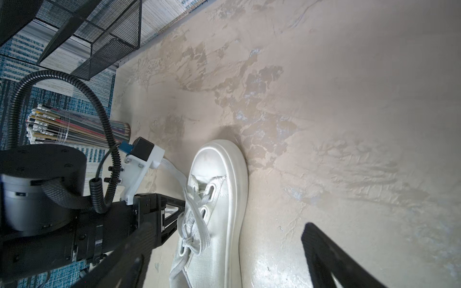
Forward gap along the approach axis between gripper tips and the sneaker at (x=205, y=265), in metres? The approach depth from the fingertips to the sneaker at (x=205, y=265) is about 0.051 m.
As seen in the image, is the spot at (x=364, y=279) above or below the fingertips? The spot at (x=364, y=279) appears below the fingertips in the image.
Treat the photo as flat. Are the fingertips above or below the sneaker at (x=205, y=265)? In the photo, the fingertips are above the sneaker at (x=205, y=265).
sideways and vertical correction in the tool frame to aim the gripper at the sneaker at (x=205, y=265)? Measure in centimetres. To line the gripper up with the sneaker at (x=205, y=265) in its own frame, it should move 2.6 cm left and 12.5 cm down.
